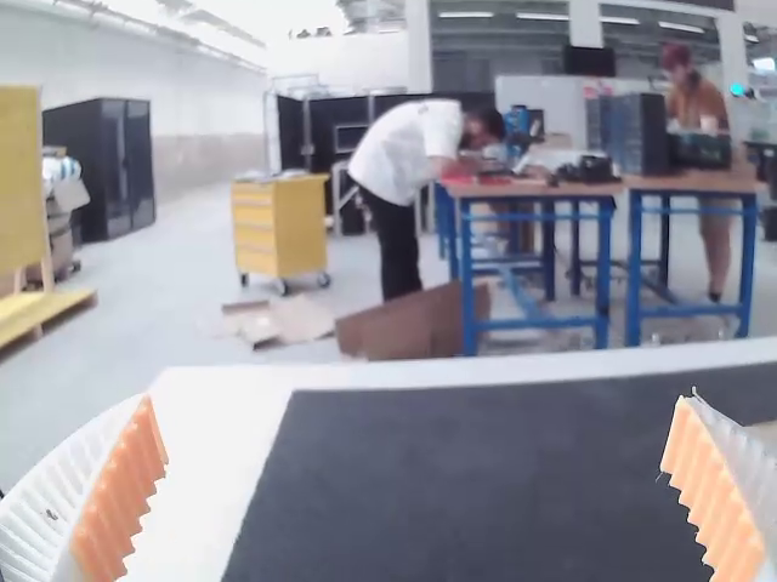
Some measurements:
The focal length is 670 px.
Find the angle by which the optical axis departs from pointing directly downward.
approximately 76°

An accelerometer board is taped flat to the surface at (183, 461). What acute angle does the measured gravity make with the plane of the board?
approximately 90°

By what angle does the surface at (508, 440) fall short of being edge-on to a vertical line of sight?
approximately 89°

